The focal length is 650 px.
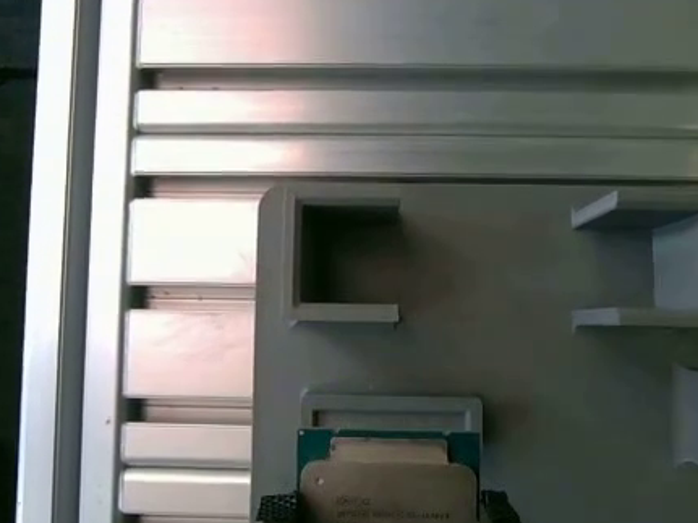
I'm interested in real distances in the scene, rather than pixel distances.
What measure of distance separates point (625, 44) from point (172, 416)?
209mm

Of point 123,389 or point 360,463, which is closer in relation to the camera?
point 360,463

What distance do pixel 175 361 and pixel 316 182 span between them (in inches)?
3.18

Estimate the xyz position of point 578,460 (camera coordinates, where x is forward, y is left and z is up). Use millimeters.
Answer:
(212, -76, -66)

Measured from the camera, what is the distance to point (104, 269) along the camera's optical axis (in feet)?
0.75

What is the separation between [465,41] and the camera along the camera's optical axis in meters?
0.23

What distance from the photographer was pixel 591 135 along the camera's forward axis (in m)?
0.23

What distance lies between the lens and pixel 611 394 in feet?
0.70

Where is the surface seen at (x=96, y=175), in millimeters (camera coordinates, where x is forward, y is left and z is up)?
(233, 92, 31)

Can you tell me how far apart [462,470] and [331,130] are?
0.13 meters

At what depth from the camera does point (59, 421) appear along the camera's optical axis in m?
0.23

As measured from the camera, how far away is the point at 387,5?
0.768ft

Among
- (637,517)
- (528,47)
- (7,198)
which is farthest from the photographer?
(7,198)

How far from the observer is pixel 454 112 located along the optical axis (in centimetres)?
23.1

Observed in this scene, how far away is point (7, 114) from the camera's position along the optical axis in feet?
3.65

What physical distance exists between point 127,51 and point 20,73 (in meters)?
0.92

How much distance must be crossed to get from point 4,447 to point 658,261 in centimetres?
112.7

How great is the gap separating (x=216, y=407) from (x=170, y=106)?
110 mm

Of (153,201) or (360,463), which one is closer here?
(360,463)

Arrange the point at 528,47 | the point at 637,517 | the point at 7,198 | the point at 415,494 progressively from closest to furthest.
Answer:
the point at 415,494 < the point at 637,517 < the point at 528,47 < the point at 7,198

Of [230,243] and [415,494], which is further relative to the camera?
[230,243]

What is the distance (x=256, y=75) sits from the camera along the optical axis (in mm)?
236

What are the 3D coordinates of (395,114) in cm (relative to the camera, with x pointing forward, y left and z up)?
(23.1, -1.7, 5.3)
